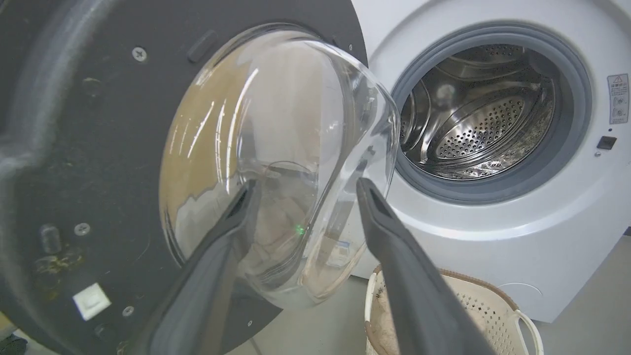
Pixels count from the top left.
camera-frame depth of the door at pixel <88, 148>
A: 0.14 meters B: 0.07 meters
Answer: A
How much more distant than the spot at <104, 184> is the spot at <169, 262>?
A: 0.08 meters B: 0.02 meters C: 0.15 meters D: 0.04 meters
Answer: D
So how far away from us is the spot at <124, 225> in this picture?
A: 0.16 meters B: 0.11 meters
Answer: A
